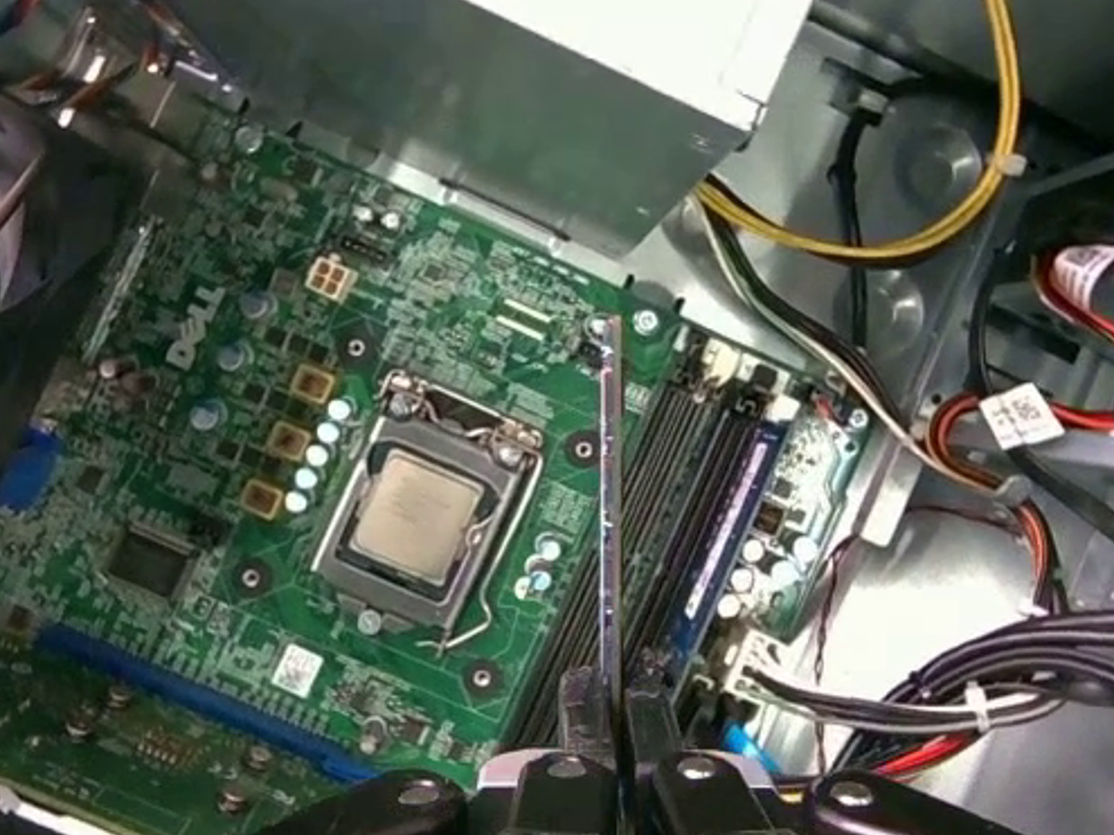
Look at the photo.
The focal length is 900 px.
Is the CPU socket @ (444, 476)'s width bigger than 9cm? No
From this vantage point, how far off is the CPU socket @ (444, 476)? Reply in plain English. The estimated depth of the CPU socket @ (444, 476) from the camera is 265mm.
